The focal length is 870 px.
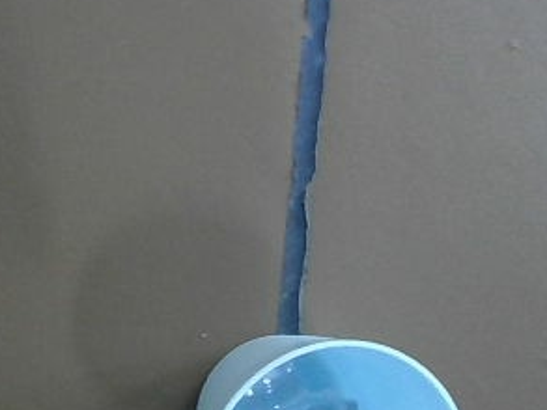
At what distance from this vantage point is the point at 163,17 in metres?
0.31

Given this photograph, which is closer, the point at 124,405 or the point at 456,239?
the point at 124,405

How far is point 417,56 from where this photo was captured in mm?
332

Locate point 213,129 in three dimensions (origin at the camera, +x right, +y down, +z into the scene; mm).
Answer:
(-22, -27, 315)

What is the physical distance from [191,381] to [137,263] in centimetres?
4.7

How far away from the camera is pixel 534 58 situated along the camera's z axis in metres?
0.34

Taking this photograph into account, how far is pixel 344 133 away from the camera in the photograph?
0.33 metres

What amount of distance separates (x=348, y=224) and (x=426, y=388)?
0.09 metres

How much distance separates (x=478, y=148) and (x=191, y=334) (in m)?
0.13

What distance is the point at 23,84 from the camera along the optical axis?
300 millimetres

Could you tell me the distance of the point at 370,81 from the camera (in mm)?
328

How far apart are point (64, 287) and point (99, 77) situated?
75 millimetres

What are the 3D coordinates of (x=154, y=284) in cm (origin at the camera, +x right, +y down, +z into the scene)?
(-4.3, 2.8, 31.0)

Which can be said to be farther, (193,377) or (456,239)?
(456,239)

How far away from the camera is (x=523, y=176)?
13.44 inches

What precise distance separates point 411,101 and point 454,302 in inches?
3.11

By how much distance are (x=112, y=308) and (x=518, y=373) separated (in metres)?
0.16

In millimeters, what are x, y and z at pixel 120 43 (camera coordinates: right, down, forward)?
(-54, -57, 308)

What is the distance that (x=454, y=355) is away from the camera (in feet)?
1.10

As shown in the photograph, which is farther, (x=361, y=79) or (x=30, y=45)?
(x=361, y=79)

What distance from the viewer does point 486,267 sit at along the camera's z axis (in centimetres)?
33.8
